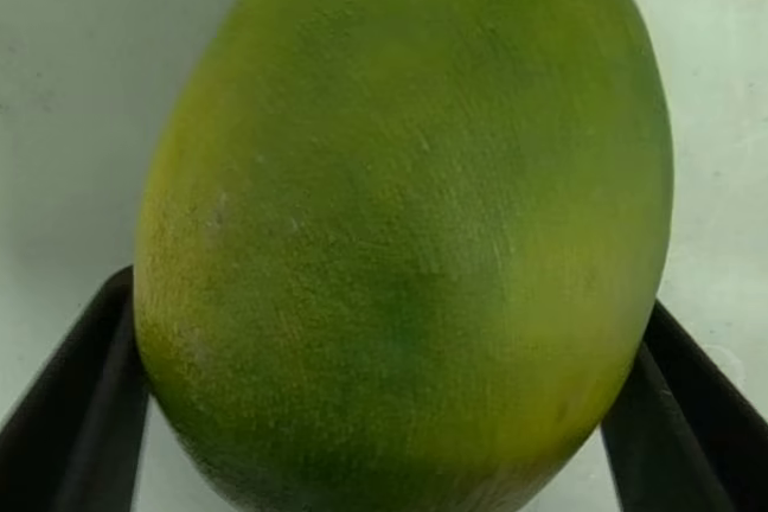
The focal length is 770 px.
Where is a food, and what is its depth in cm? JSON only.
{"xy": [405, 219], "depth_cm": 7.6}
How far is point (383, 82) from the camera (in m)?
0.076
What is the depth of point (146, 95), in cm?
13.2
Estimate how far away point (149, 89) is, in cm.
13.1
